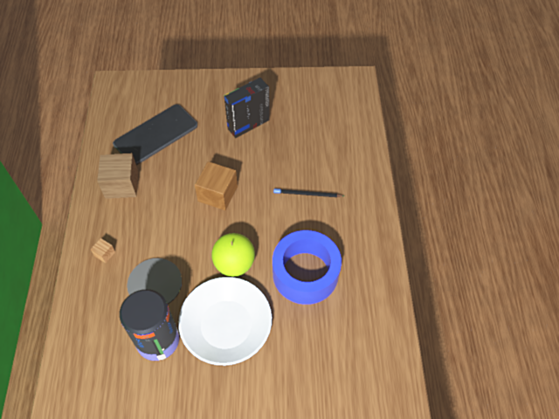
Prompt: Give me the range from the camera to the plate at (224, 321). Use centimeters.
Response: approx. 92.2cm

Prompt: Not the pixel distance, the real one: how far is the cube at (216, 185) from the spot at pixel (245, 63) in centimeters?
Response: approx. 119.7cm

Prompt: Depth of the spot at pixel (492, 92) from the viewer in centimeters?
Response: approx. 202.8cm

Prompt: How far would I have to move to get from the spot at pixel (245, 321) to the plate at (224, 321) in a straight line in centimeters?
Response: approx. 3.3cm

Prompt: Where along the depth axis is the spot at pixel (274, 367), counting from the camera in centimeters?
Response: approx. 88.8cm

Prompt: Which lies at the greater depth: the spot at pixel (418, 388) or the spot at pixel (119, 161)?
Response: the spot at pixel (119, 161)

